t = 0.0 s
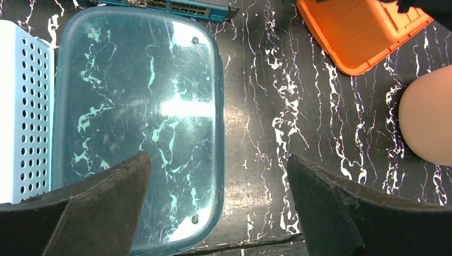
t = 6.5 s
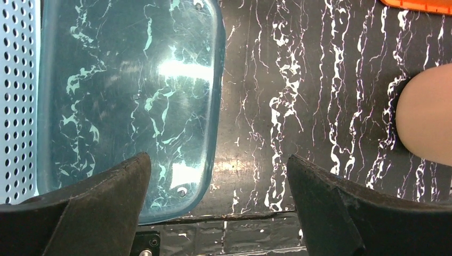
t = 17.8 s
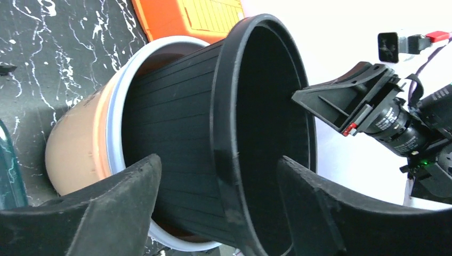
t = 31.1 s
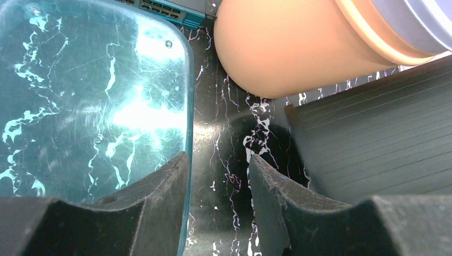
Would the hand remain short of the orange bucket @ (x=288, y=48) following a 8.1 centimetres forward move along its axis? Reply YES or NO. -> YES.
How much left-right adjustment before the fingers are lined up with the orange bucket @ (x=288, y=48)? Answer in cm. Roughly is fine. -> 8 centimetres to the right.
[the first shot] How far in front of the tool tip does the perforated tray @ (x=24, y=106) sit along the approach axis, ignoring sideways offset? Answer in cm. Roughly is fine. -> 11 centimetres.
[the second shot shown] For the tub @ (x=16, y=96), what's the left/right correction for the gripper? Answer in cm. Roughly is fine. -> 24 centimetres to the left.
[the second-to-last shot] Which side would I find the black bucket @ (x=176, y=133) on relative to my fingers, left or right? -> Left.
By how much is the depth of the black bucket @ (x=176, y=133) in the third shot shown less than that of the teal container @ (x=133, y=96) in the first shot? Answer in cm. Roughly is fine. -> 17 centimetres.
